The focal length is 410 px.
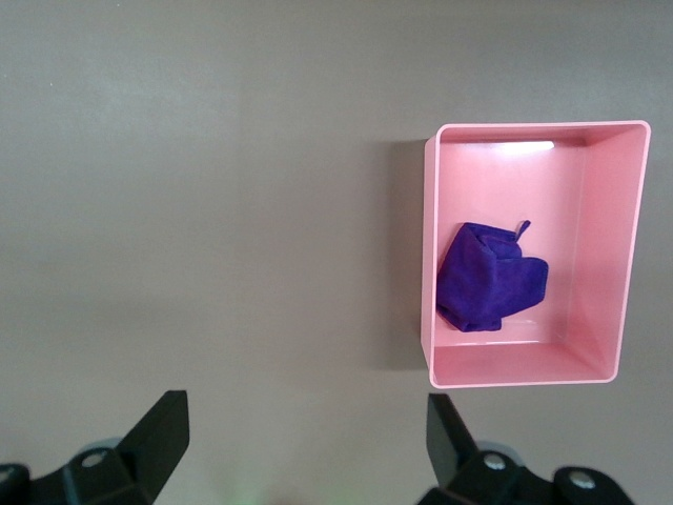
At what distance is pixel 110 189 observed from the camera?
0.555 m

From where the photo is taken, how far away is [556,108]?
542 millimetres

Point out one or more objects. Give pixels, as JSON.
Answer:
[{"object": "pink bin", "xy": [426, 264]}]

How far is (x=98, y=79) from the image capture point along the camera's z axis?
1.724 ft

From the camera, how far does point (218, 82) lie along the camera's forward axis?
1.733ft

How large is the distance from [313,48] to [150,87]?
219mm

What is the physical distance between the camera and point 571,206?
570 millimetres

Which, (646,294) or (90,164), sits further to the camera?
(646,294)

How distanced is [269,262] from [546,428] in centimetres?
51.0

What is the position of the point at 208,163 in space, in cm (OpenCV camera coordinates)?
(-17.6, -12.2, 54.9)

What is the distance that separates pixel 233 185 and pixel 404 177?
233 mm

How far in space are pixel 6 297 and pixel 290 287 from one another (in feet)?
1.356

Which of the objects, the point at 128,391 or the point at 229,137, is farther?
the point at 128,391

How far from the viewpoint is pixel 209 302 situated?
1.940 ft

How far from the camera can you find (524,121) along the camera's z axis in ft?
1.788

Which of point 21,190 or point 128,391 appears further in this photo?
point 128,391

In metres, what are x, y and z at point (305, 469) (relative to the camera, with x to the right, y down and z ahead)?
(-0.055, 0.349, 0.654)

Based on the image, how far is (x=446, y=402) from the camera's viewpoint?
0.458 feet
